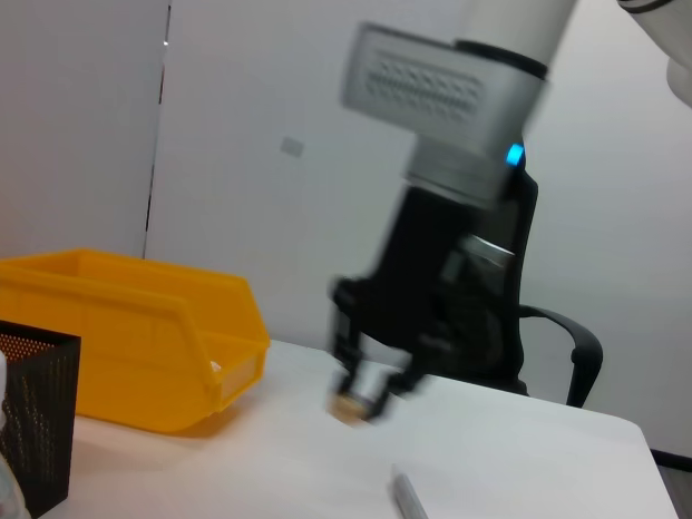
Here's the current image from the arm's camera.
Estimate the distance between the camera and the point at (214,208). I need it in centimetres. Format: JSON

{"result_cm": 93.6}

Distance from the point at (594,502) to the point at (691,314), in centimetres? Format: JSON

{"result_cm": 222.9}

Estimate the camera's range to the point at (594,502). I need it in centimetres. Format: JSON

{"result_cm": 56.5}

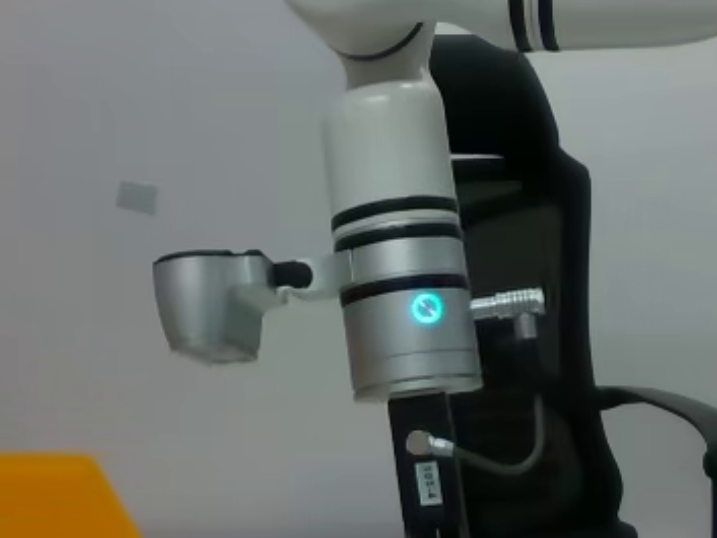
Estimate the distance between the camera and the point at (547,262). I need it in centimetres. Format: JSON

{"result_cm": 197.7}

Distance from the point at (547,262) to the point at (628,224), in centimetres? Format: JSON

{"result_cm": 72.5}

Estimate the camera's range to the point at (39,299). I need it in centimetres. Format: JSON

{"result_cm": 93.5}

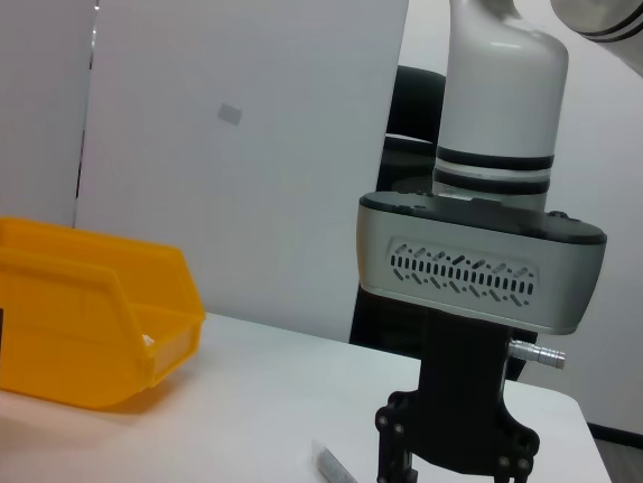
Estimate the distance between the camera and the point at (84,118). I need it in centimetres. Format: JSON

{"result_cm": 91.0}

Distance from the point at (267,67) to the point at (595,142), in centimetres? Format: JSON

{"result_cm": 195.8}

Estimate the camera's range to the point at (267,67). I need it in centimetres. Format: JSON

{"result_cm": 87.3}

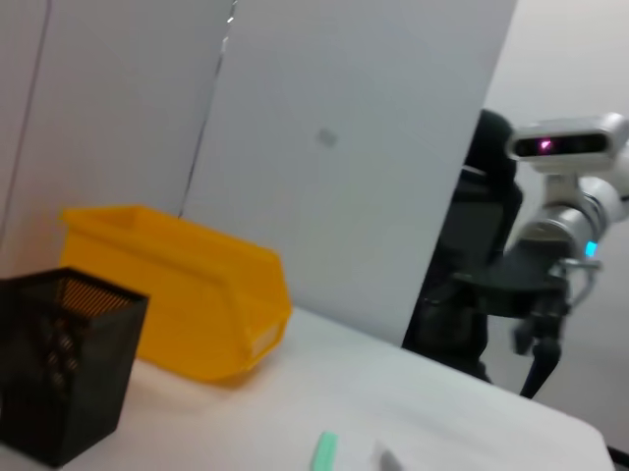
Estimate the distance between the camera and the point at (488,365). I need it in centimetres. Format: JSON

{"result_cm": 266.8}

Distance from the point at (258,307) to the point at (360,320), in centimetres? Format: JSON

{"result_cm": 29.2}

Estimate the camera's range to the point at (360,320). I need it in centimetres. Format: JSON

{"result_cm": 91.8}

